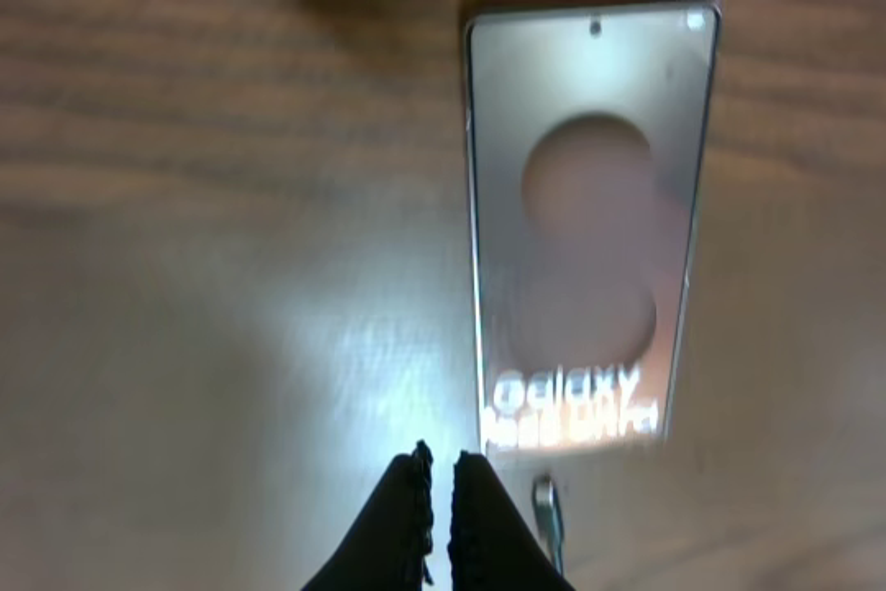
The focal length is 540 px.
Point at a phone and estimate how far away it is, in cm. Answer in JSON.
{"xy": [591, 76], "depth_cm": 15.5}
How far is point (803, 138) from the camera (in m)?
0.18
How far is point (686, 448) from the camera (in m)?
0.24
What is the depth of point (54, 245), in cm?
16.6
